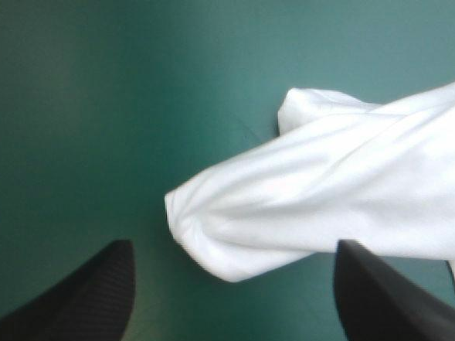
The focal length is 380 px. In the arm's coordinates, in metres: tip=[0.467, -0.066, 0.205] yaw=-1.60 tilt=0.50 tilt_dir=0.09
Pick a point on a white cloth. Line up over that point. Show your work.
White cloth: pixel (386, 177)
Going straight down, the gripper lands at: (247, 245)
Gap right in the picture: about 0.081 m
Gap up in the picture: about 0.036 m
Picture right, in the arm's axes = (cos(yaw), sin(yaw)) = (cos(-1.60), sin(-1.60)) = (-0.029, -1.000)
Picture up, in the arm's axes = (-sin(yaw), cos(yaw)) = (1.000, -0.029)
Move = gap right * picture right + gap up * picture up = 0.081 * (-0.029, -1.000) + 0.036 * (1.000, -0.029) = (0.034, -0.082) m
Goal = tip + move = (0.467, -0.066) + (0.034, -0.082) = (0.501, -0.148) m
Distance to move = sqrt(0.034^2 + (-0.082)^2) = 0.089 m
Lined up before the move (within 0.02 m)? 0.089 >= 0.02, so no
